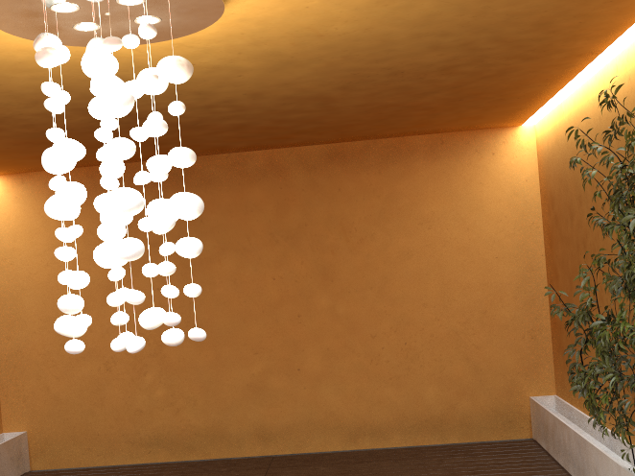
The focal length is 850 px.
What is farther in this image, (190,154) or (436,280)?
(436,280)

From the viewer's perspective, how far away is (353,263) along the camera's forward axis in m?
8.31

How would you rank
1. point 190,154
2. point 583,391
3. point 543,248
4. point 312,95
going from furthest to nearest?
point 543,248 > point 312,95 > point 583,391 > point 190,154

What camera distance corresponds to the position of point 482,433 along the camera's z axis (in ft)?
26.8

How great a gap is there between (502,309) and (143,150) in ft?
12.2

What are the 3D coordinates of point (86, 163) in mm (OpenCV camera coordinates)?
(-2247, -722, 8272)

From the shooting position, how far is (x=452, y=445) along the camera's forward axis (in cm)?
804

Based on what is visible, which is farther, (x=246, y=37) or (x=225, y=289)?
(x=225, y=289)

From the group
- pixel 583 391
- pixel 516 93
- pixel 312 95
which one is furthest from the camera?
pixel 516 93

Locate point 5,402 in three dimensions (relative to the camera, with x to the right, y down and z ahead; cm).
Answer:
(-316, 166, 844)

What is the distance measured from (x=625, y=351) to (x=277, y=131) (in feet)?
11.8

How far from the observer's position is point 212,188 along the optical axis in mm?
8414

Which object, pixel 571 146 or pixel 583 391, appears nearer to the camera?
pixel 583 391

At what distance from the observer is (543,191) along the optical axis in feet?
26.6

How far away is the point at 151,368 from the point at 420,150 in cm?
341

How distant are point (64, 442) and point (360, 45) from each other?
18.0 feet

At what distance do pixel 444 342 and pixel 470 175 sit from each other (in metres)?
1.63

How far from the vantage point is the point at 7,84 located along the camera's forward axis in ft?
16.4

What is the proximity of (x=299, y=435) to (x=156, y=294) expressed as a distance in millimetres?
1988

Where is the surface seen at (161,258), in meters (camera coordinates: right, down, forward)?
(-1.55, 0.21, 8.41)

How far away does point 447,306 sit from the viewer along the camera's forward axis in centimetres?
825

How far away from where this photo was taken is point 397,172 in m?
8.32

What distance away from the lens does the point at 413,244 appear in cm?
829
